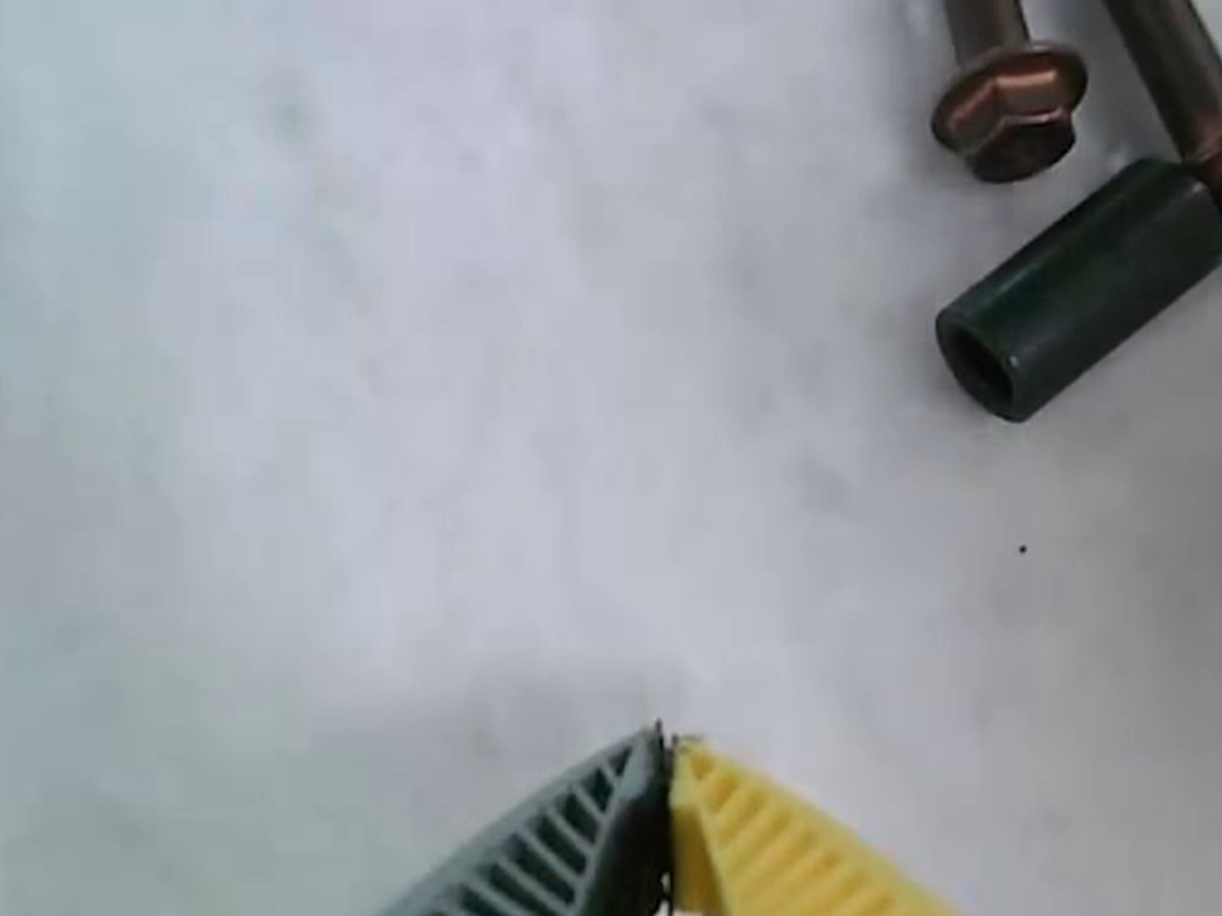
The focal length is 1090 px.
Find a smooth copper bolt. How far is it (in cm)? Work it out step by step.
Location: (1009, 103)
Endpoints: (952, 80), (1083, 92)
Apparent size = √((1083 - 952)² + (92 - 80)²) = 132 px
Actual size ≈ 1.9 cm
Distance from the camera = focal length × actual size / apparent size = 1090 × 1.9 / 132 = 15.7 cm
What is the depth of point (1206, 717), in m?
0.16
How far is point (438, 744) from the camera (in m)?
0.17
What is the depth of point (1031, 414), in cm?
16.4
